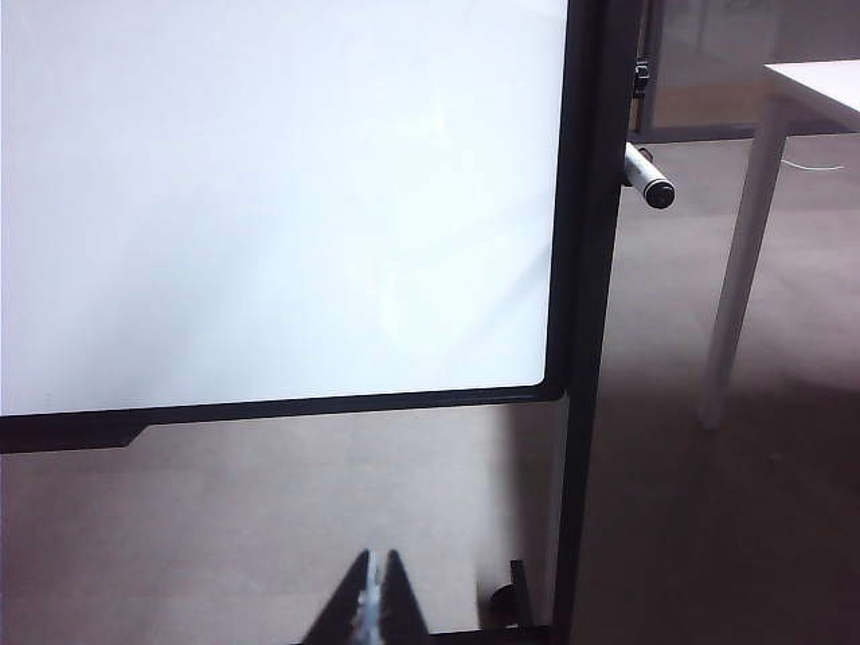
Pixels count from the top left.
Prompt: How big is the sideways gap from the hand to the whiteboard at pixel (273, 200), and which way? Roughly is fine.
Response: 10 cm to the left

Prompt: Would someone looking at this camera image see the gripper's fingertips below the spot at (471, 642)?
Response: no

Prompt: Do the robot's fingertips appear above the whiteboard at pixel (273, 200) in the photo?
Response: no

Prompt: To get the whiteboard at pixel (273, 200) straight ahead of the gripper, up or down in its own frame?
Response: down

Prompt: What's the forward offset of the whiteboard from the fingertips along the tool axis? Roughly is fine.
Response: 30 cm

